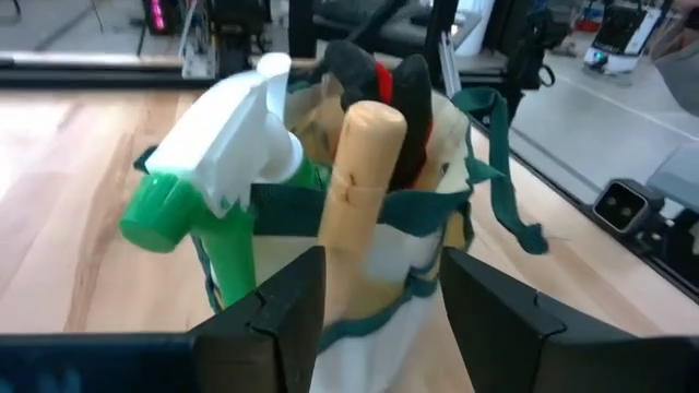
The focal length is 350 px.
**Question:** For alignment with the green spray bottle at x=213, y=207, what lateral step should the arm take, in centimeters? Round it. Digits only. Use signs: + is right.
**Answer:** -5

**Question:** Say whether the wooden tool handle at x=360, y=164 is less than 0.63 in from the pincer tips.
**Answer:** No.

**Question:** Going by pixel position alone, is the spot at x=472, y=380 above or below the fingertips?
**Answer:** Below.

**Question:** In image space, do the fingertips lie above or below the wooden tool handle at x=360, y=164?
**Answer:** Below.

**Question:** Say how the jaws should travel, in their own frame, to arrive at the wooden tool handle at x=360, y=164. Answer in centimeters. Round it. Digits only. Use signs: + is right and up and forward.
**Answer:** -1, 3, 1

